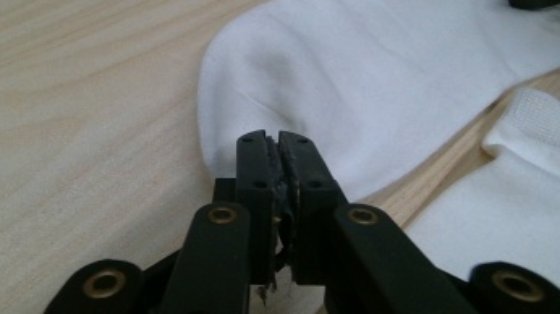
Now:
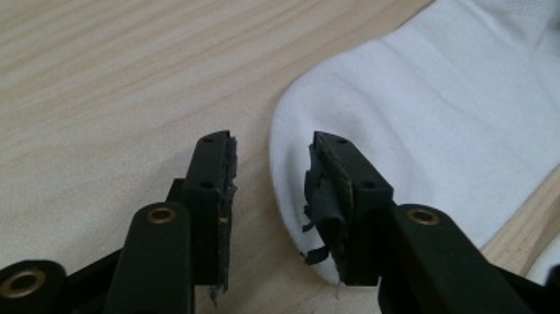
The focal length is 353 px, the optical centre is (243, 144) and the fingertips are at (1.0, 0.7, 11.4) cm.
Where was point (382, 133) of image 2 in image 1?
[311, 74]
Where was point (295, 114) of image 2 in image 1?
[226, 53]
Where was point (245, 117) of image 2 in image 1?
[177, 65]
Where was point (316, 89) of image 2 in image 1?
[250, 30]
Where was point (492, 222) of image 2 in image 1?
[415, 155]
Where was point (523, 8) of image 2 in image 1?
out of view
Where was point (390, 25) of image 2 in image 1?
out of view
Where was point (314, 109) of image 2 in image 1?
[246, 49]
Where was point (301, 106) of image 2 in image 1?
[234, 45]
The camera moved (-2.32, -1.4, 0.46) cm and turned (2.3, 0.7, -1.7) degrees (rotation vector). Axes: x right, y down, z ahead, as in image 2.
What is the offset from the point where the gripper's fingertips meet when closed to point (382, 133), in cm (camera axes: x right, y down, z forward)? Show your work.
In image 1: (311, 74)
Lens distortion: small
With the camera's turn undone = (311, 74) rotated by (-2.3, -0.7, 1.7) degrees = (308, 91)
Parallax in x = 308 - 382 = -74 px
Pixels from centre = 308 - 243 = 65 px
Depth = (focal length * move right - pixels from centre * move ahead) / parallax = (353 * (-2.32) - 65 * 0.46) / (-74) = (-818.96 - 29.9) / (-74) = -848.86 / (-74) = 11.5 cm
Right of the camera = (x - centre x) * depth / focal length = (382 - 243) * 11.5 / 353 = 4.5 cm
Down from the camera = (y - centre y) * depth / focal length = (133 - 144) * 11.5 / 353 = -0.4 cm
Offset = (right, down, depth) - fingertips = (4.5, -0.4, 11.5) - (1.0, 0.7, 11.4) = (3.5, -1.1, 0.1) cm
Between the fingers? maybe
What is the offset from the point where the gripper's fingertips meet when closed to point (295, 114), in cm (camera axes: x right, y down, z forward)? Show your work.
In image 1: (226, 53)
Lens distortion: small
With the camera's turn undone = (226, 53) rotated by (-2.3, -0.7, 1.7) degrees = (224, 67)
Parallax in x = 224 - 295 = -71 px
Pixels from centre = 224 - 243 = -19 px
Depth = (focal length * move right - pixels from centre * move ahead) / parallax = (353 * (-2.32) - (-19) * 0.46) / (-71) = (-818.96 - (-8.74)) / (-71) = -810.22 / (-71) = 11.4 cm
Right of the camera = (x - centre x) * depth / focal length = (295 - 243) * 11.4 / 353 = 1.7 cm
Down from the camera = (y - centre y) * depth / focal length = (114 - 144) * 11.4 / 353 = -1.0 cm
Offset = (right, down, depth) - fingertips = (1.7, -1.0, 11.4) - (1.0, 0.7, 11.4) = (0.7, -1.7, 0.0) cm
Between the fingers? maybe
